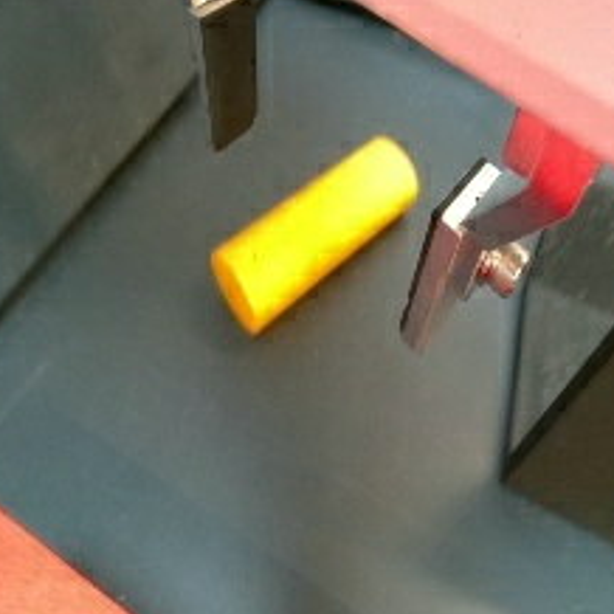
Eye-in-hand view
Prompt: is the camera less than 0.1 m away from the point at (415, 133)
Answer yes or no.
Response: no

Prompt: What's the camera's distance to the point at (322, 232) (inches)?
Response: about 7.6 in

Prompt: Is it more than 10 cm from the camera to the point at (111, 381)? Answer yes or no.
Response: yes

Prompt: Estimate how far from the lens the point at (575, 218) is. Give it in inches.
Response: about 7.8 in

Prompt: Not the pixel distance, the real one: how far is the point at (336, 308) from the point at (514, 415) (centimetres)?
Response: about 7.9 cm

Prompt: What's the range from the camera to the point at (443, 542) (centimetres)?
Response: about 15.8 cm

